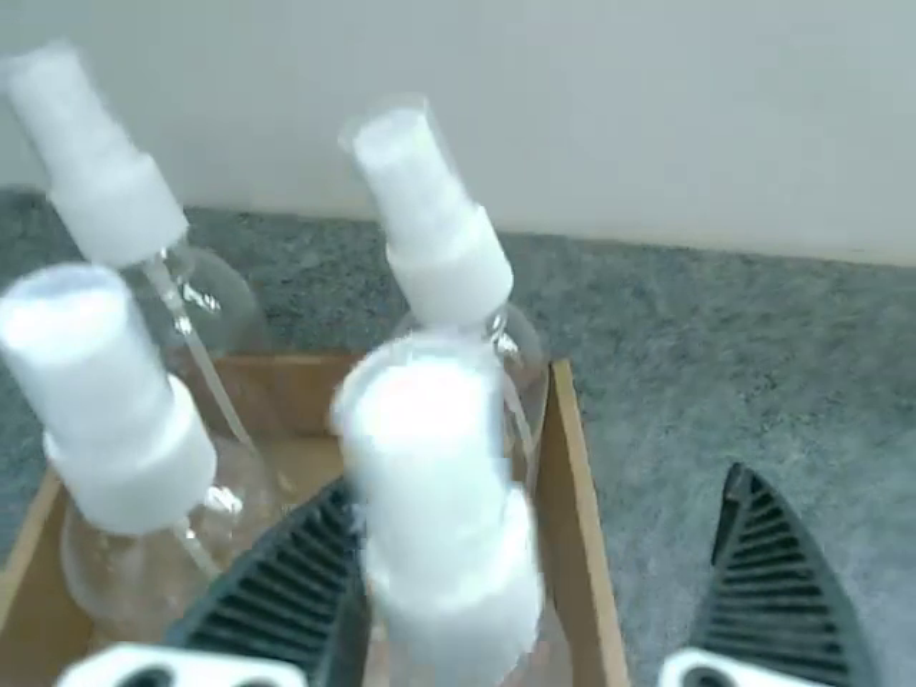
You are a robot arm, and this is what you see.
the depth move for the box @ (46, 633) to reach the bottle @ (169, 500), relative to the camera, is closer
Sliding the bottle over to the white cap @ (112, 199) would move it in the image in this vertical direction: up.
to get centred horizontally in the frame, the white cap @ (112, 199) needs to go right.
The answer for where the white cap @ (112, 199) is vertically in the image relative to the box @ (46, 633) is up.
